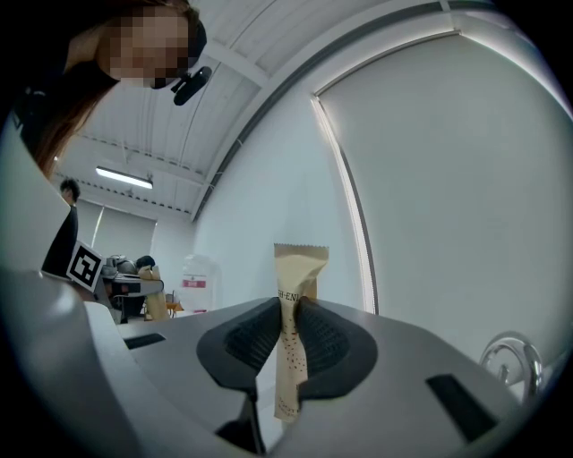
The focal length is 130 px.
nearest to cam (point <244, 119>|the tan printed paper packet) = the tan printed paper packet
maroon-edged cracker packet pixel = not in this picture
